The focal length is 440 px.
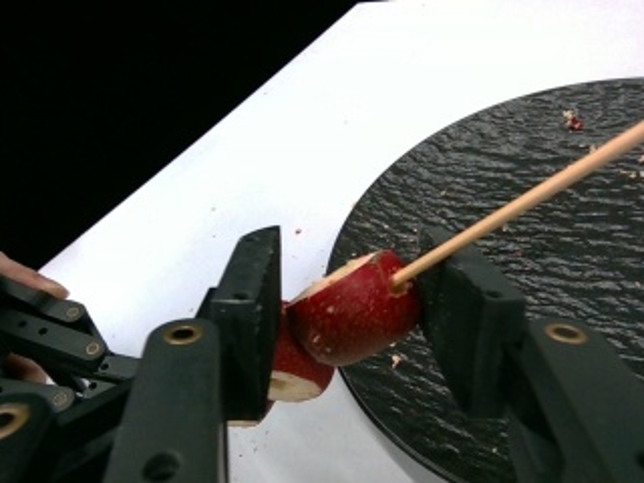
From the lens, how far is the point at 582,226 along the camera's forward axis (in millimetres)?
191

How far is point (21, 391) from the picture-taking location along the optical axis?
15.6 cm

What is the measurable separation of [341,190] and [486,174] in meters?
0.106

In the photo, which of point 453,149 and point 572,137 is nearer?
point 572,137

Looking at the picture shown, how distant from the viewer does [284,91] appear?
1.552 ft

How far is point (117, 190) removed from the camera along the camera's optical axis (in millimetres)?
647

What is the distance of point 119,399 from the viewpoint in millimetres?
66

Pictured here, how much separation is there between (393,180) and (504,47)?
167 mm

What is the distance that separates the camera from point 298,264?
27.7 centimetres

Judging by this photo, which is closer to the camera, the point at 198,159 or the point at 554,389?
the point at 554,389

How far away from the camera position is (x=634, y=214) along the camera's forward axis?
0.599ft

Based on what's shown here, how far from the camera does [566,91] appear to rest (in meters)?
0.234

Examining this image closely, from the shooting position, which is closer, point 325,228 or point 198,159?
point 325,228

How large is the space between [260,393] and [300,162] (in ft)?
0.983

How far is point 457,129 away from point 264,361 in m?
0.216

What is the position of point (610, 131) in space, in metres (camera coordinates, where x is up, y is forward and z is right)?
(0.053, 0.211, 0.139)

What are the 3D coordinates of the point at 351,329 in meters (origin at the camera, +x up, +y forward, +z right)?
(-0.018, 0.091, 0.006)
